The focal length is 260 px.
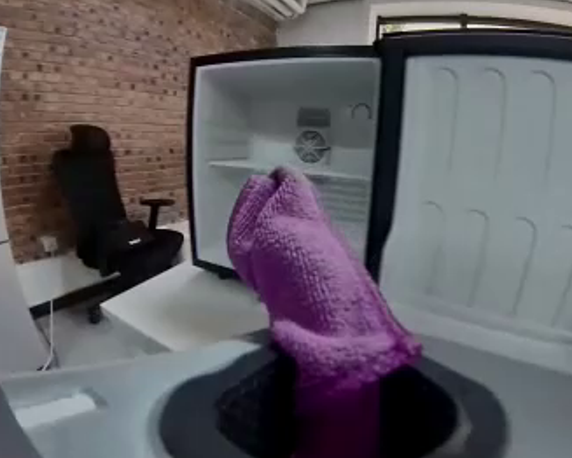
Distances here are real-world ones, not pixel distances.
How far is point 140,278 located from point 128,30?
1.645 m

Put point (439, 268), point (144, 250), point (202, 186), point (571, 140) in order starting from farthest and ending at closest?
1. point (144, 250)
2. point (202, 186)
3. point (439, 268)
4. point (571, 140)

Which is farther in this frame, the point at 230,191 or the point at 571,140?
the point at 230,191

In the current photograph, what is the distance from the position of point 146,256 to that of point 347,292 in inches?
62.35

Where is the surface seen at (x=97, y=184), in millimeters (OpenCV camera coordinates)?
(-1150, -239, 1467)

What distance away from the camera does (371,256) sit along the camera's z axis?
1.258 ft

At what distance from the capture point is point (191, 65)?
19.02 inches

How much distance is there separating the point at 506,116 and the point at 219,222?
60.4 centimetres

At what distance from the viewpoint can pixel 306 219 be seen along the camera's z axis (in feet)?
0.332

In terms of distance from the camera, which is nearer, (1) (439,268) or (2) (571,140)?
(2) (571,140)

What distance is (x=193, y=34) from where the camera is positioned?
1853 mm

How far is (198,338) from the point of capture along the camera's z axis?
1.433 feet

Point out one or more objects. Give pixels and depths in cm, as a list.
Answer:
- cloth (306, 278): 9.0 cm

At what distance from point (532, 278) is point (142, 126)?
2.250 meters

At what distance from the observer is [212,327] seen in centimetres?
46.4

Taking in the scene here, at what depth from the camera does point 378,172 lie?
1.129 feet

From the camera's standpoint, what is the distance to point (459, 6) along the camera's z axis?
63.39 inches

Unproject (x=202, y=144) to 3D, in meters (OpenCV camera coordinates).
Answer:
(-0.181, -0.175, 0.541)
